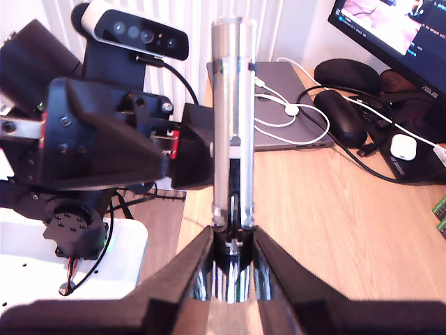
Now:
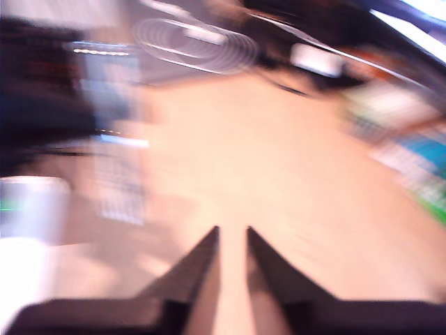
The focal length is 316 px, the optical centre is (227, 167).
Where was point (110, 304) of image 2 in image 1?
on the gripper
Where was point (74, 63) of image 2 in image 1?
moved
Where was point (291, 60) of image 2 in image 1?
[393, 150]
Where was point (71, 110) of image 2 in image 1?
moved
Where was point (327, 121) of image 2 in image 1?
[430, 220]
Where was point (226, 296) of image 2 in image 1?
out of view
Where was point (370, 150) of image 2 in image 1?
out of view
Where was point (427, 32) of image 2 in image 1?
out of view
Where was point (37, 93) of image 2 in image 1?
moved
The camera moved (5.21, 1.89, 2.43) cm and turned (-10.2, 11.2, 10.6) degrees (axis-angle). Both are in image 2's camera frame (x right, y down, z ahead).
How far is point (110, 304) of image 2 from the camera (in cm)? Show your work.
Same point in image 1: it moves with the camera, so can't triangulate
Depth ≈ 5.7 cm
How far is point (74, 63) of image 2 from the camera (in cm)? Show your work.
Same point in image 1: it moved, so can't triangulate
Depth ≈ 18.8 cm
